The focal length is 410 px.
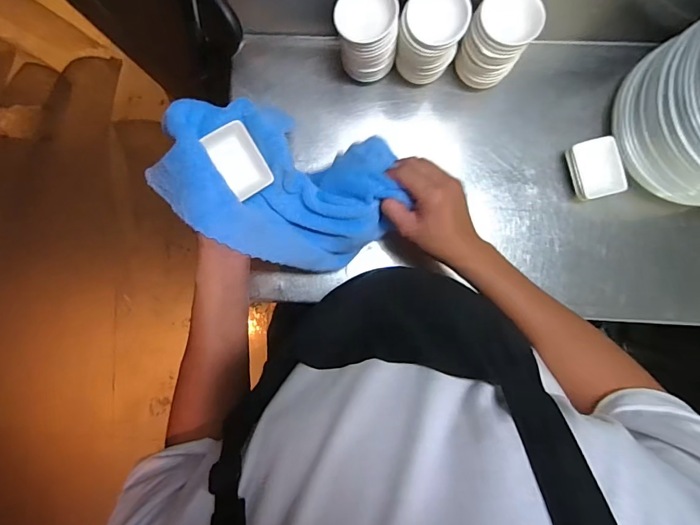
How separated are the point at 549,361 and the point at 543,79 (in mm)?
404

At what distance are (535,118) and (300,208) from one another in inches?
14.83

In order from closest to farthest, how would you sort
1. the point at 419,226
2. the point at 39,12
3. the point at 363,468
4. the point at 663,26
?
1. the point at 363,468
2. the point at 419,226
3. the point at 663,26
4. the point at 39,12

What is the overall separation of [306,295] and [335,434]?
0.35m

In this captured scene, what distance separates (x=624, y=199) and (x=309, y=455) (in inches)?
23.32

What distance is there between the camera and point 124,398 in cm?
147.0

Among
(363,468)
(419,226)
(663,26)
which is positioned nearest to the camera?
(363,468)

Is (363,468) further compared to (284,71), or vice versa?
(284,71)

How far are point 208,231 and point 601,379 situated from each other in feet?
1.38

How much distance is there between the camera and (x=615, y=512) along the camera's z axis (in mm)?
221

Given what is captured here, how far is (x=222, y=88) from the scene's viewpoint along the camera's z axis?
62.1 centimetres

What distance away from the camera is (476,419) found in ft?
0.91

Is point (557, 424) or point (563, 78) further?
point (563, 78)

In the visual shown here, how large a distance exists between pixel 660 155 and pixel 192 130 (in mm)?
569

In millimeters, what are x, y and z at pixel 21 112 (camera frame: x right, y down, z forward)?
(-1162, -531, 1340)

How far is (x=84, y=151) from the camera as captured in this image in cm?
141.1

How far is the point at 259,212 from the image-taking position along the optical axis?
0.47 metres

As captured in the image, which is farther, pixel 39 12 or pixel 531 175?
pixel 39 12

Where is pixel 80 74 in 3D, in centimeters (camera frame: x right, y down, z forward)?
(-97.7, -68.1, 139.2)

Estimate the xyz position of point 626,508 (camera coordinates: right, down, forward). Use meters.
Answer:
(0.142, 0.127, 0.226)

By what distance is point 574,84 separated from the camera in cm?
61.7

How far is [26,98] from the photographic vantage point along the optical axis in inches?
52.71

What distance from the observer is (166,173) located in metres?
0.43
